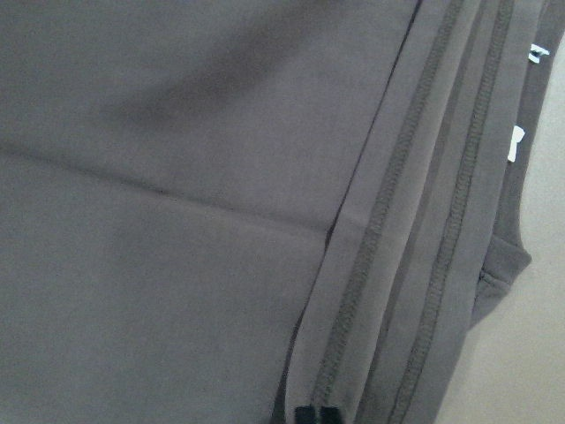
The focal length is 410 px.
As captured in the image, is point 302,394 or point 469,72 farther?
point 469,72

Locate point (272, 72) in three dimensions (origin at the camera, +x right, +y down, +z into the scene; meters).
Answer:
(-0.006, -0.067, 0.199)

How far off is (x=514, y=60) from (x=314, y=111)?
0.114 meters

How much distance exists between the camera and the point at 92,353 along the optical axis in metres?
0.169

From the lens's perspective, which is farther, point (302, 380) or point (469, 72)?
point (469, 72)

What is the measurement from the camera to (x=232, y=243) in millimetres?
184

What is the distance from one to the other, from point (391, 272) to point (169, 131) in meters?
0.122

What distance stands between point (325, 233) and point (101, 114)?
0.380 feet

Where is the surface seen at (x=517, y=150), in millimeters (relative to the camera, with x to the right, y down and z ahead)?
(120, -31, 210)

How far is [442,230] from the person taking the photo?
0.197 metres

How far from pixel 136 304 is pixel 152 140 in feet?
0.239

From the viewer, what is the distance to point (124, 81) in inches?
7.47

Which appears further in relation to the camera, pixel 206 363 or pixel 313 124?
pixel 313 124

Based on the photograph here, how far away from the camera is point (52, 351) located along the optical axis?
0.551 feet

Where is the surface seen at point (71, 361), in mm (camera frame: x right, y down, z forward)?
(-88, 62, 168)

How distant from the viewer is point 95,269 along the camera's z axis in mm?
175

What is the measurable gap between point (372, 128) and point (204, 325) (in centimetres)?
12.2

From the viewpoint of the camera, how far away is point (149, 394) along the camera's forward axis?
0.557 feet

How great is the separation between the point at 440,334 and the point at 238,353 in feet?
0.304

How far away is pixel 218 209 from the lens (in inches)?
7.30

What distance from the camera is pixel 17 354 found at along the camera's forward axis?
0.166 m
